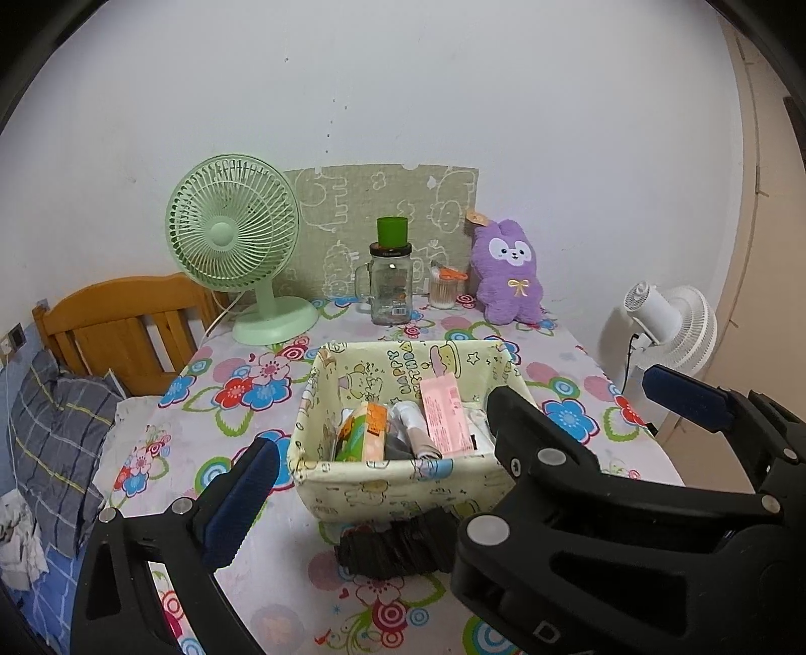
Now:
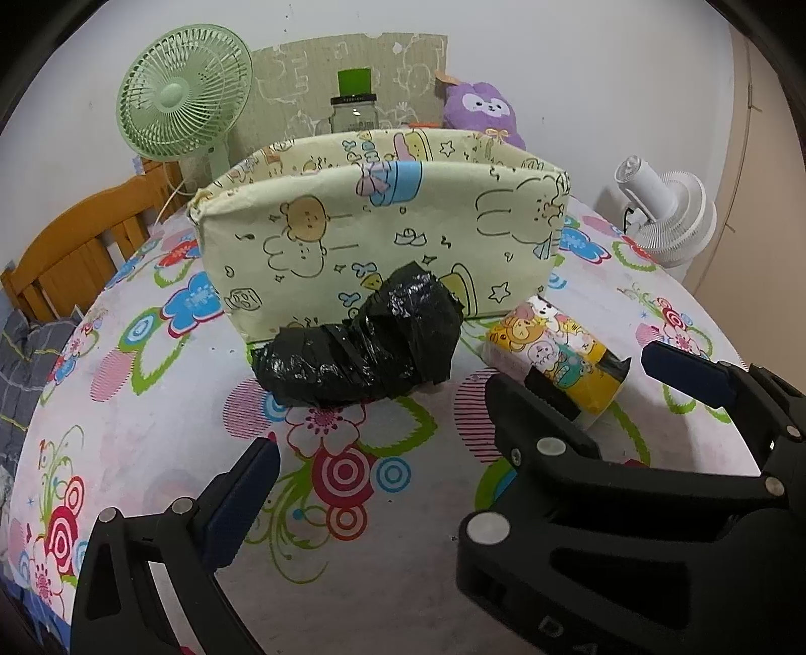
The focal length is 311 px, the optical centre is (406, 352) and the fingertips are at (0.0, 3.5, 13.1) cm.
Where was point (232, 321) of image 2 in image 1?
[302, 499]
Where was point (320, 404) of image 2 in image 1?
[376, 576]
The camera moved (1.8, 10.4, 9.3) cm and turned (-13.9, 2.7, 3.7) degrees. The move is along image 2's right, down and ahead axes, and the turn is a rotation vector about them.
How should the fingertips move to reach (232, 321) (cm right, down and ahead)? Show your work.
In image 1: (302, 499)
Lens distortion: too large to triangulate
Depth ≈ 16.4 cm
Right of the camera ≈ -10.4 cm
Down from the camera ≈ -1.8 cm
From the fingertips = (right, down, depth) - fingertips = (-10.4, -1.8, 16.4) - (0.0, 3.5, 13.1) = (-10.4, -5.3, 3.3) cm
Between the fingers? no
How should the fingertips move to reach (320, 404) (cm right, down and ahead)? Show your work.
In image 1: (376, 576)
Lens distortion: too large to triangulate
Depth ≈ 14.1 cm
Right of the camera = (x - centre x) × depth / focal length = (320 - 406) × 14.1 / 311 = -3.9 cm
Down from the camera = (y - centre y) × depth / focal length = (404 - 352) × 14.1 / 311 = 2.4 cm
From the fingertips = (right, down, depth) - fingertips = (-3.9, 2.4, 14.1) - (0.0, 3.5, 13.1) = (-3.9, -1.1, 1.0) cm
Between the fingers? maybe
